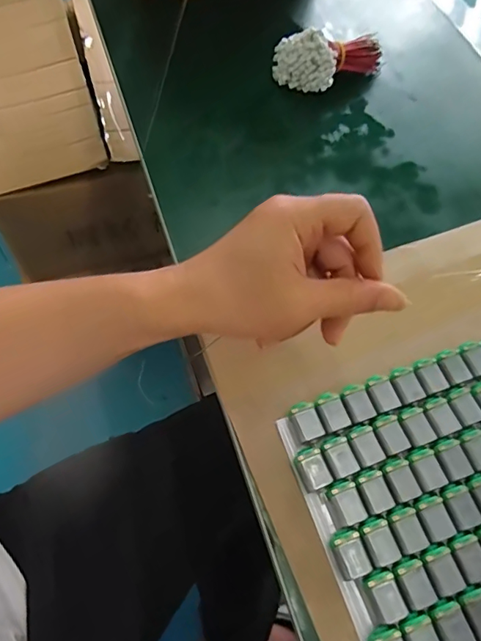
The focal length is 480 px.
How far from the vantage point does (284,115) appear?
496 millimetres

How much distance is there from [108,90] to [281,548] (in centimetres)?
83.8

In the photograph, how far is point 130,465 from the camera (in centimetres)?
55.3

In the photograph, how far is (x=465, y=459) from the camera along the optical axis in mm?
321

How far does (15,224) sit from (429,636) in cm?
79.4

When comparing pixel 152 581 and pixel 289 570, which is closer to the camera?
pixel 289 570

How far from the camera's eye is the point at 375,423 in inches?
12.98

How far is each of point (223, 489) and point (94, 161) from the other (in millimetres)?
552

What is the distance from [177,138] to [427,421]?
344 millimetres

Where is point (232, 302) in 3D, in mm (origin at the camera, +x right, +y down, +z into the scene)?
(-4, -10, 281)

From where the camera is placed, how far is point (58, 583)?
19.19 inches

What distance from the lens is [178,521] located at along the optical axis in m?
0.545

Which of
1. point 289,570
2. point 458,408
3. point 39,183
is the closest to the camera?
point 289,570

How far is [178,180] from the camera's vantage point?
1.527ft

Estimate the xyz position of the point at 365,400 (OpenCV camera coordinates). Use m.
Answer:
(0.087, 0.055, 0.337)

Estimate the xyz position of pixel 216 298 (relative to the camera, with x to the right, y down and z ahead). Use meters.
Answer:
(-0.014, -0.013, 0.282)

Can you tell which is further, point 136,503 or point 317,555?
point 136,503

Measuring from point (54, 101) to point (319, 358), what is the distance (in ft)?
2.545

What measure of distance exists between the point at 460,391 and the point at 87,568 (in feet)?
1.335

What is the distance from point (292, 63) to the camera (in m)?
0.479

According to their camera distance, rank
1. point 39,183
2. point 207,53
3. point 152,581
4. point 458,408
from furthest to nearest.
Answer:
point 39,183 → point 207,53 → point 152,581 → point 458,408

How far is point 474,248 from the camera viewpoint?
0.424m

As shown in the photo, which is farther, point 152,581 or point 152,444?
point 152,444
